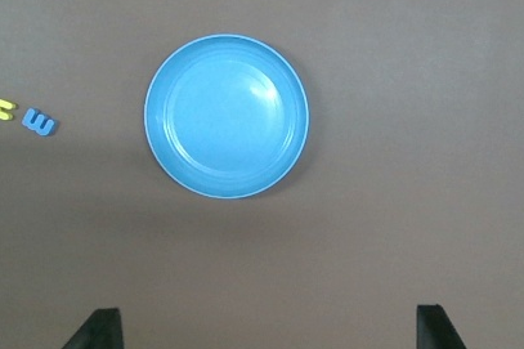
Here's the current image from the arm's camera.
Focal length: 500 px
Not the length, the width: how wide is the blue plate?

19.7 centimetres.

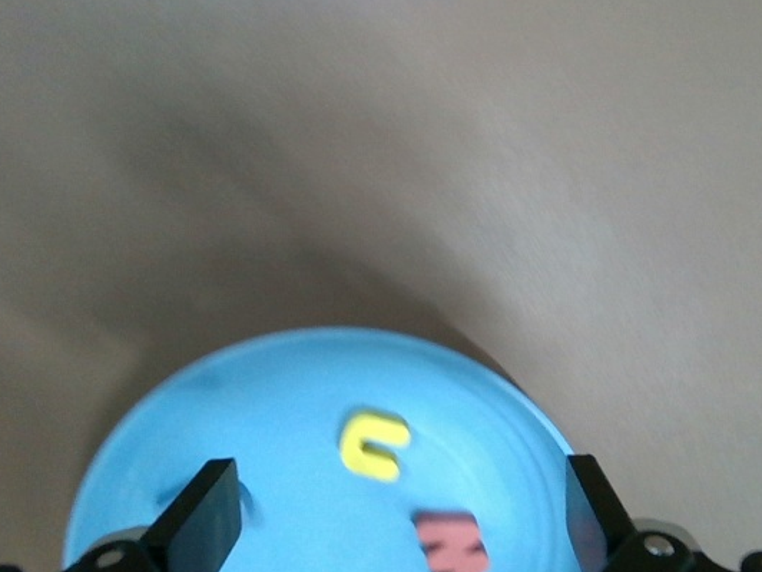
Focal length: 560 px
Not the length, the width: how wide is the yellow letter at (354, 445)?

2.2 centimetres.

